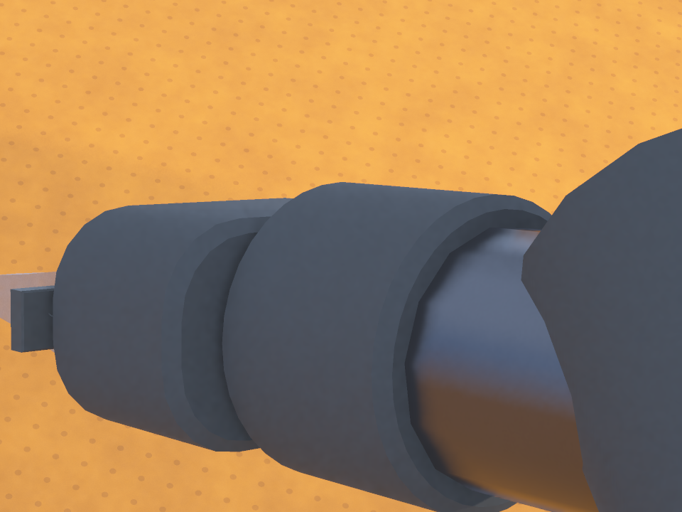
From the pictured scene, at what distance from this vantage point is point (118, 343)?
1.260ft

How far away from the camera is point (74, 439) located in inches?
61.52

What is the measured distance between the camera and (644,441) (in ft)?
0.921

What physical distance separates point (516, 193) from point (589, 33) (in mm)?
336

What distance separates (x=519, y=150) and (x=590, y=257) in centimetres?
167.1

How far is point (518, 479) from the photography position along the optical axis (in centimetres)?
32.7

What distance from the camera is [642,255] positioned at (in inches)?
11.52

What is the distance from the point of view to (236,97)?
1929 millimetres

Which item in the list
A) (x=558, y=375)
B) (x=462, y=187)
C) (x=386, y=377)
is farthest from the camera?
(x=462, y=187)

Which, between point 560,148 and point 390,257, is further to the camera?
point 560,148

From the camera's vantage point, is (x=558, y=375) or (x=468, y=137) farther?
(x=468, y=137)

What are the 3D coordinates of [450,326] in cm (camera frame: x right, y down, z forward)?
(2.2, 1.4, 33.1)

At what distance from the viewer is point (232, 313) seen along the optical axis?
372 millimetres

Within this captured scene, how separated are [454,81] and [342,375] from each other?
170.1 cm

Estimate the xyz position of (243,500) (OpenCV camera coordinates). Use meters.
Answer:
(-0.092, 0.230, 1.551)

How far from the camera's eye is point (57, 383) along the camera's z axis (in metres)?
1.603

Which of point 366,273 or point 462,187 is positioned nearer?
point 366,273

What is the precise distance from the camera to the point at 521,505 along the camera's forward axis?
160.7cm

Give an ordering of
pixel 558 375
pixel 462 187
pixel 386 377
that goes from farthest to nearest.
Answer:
pixel 462 187
pixel 386 377
pixel 558 375

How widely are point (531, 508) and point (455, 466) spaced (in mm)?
1292

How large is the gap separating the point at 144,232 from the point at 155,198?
1416mm

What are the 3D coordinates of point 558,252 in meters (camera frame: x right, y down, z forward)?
(0.041, -0.001, 0.310)

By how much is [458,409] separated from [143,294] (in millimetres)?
86
